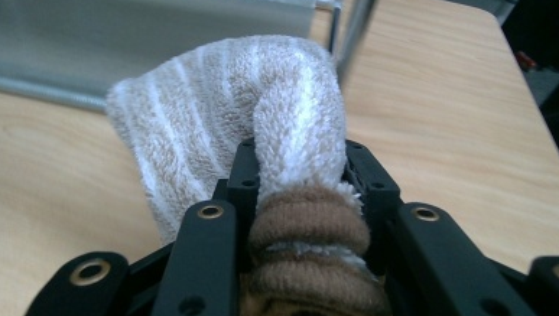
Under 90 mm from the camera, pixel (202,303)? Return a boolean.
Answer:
true
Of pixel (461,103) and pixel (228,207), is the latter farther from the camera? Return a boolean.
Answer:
false
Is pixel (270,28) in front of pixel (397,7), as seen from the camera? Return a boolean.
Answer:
true
